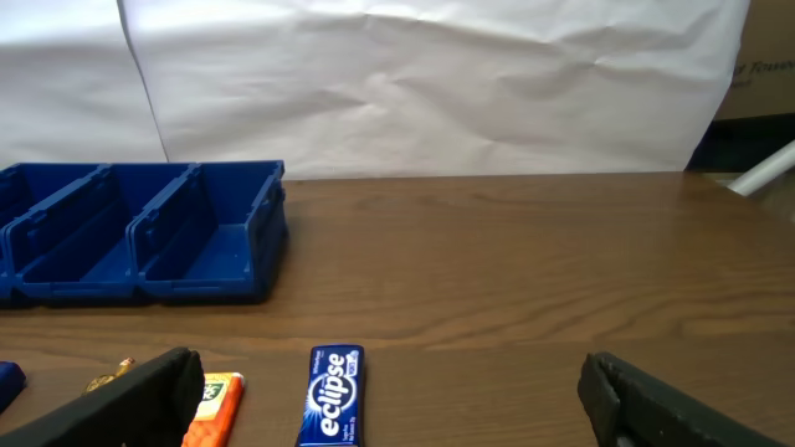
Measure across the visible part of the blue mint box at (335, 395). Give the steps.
Actual size ≈ 3.6 cm
Edge pixels: (306, 394), (362, 396)
Size in pixels = sqrt((362 - 306)^2 + (396 - 394)^2) = 56 px
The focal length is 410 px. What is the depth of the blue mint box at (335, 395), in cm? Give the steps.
Distance = focal length * actual size / size in pixels = 410 * 3.6 / 56 = 26.4 cm
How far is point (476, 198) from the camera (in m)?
0.568
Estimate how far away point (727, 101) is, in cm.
64.0
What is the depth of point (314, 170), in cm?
60.1
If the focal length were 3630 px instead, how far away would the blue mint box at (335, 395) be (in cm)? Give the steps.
Distance = focal length * actual size / size in pixels = 3630 * 3.6 / 56 = 233.4 cm
